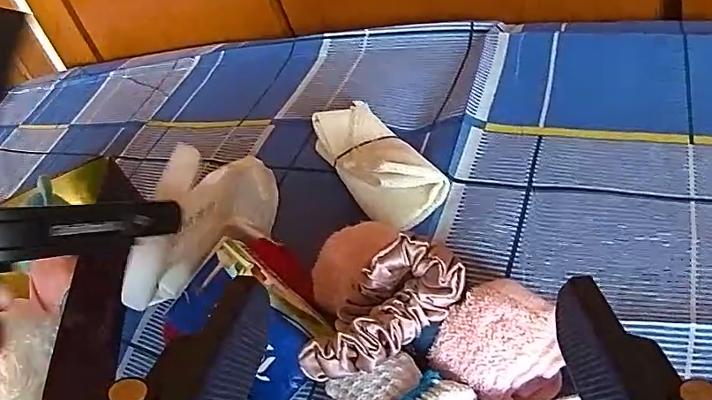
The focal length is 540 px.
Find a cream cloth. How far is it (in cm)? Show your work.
Position in the image: (386, 176)
Edges: (348, 190), (396, 137)
Apparent size = sqrt((396 - 348)^2 + (190 - 137)^2) = 72 px
True size: about 4.2 cm
Distance = focal length * true size / apparent size = 540 * 4.2 / 72 = 31.5 cm
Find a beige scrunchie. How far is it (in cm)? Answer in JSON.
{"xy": [411, 283], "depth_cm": 20.6}
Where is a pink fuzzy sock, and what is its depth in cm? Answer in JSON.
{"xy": [494, 343], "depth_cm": 19.9}
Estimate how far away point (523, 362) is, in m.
0.193
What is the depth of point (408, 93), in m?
0.405
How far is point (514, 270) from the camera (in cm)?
26.4
